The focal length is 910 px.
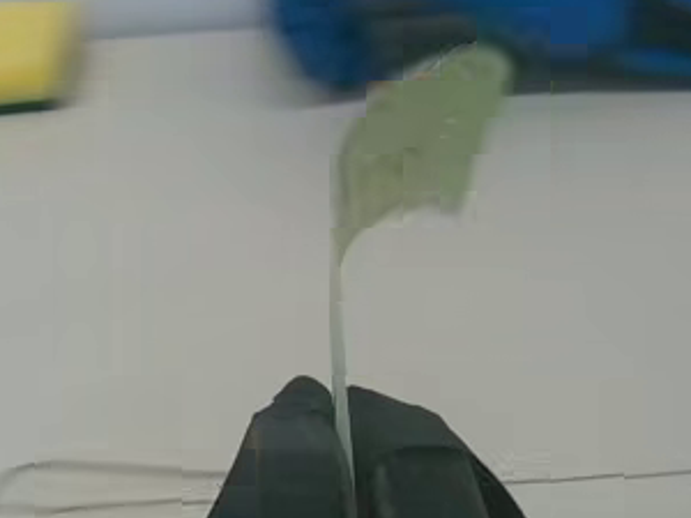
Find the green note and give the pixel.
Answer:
[418, 136]

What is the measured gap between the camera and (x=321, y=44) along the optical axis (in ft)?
1.538

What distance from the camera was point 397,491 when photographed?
0.233 ft

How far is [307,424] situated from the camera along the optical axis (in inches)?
3.22

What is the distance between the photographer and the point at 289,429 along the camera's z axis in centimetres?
8.0

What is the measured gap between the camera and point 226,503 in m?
0.072
